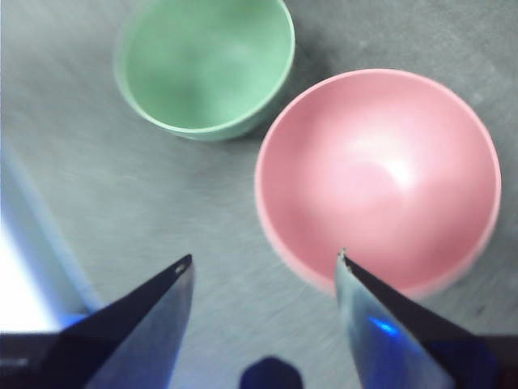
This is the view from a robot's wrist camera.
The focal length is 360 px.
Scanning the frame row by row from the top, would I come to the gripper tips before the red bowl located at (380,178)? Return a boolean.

False

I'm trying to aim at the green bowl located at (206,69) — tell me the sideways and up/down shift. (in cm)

5.7 left, then 5.6 up

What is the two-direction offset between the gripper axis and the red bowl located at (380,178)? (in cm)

9.8 right, then 2.8 down

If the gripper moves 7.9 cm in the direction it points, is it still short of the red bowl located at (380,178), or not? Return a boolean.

True

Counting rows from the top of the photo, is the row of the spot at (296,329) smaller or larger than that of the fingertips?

Larger

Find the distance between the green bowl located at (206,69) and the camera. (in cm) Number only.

36.2

